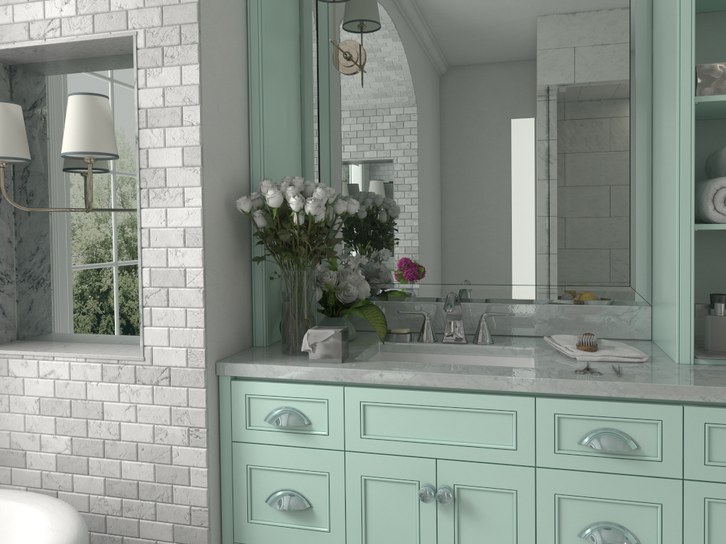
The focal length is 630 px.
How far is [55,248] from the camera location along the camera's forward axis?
2.44m

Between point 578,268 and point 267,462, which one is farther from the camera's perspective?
point 578,268

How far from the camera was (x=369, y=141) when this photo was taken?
2728 mm

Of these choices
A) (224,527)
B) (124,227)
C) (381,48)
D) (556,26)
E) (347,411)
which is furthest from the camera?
(381,48)

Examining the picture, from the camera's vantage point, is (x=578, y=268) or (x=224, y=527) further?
(x=578, y=268)

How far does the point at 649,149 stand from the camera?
2428 millimetres

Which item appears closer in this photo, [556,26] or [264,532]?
[264,532]

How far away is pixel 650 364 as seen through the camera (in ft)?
6.68

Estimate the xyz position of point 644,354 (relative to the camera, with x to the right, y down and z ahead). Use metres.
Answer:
(0.93, 0.36, 2.06)

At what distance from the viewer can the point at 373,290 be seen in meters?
2.73

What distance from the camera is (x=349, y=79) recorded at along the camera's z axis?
2743 mm

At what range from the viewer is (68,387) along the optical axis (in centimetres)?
222

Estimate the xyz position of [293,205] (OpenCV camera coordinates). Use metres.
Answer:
(-0.23, -0.13, 2.10)

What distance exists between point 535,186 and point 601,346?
71cm

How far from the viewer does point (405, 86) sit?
8.79 feet

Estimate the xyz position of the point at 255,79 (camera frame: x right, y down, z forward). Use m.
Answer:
(-0.41, -0.63, 2.39)

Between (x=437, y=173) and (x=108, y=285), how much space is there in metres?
1.38

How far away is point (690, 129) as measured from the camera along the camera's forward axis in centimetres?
201

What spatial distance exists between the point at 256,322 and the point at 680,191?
156 cm

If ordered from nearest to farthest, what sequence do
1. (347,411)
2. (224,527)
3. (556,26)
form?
(347,411) → (224,527) → (556,26)

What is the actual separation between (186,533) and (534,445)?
1.19m

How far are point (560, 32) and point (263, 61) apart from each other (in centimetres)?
118

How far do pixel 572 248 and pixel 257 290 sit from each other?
1.26 metres
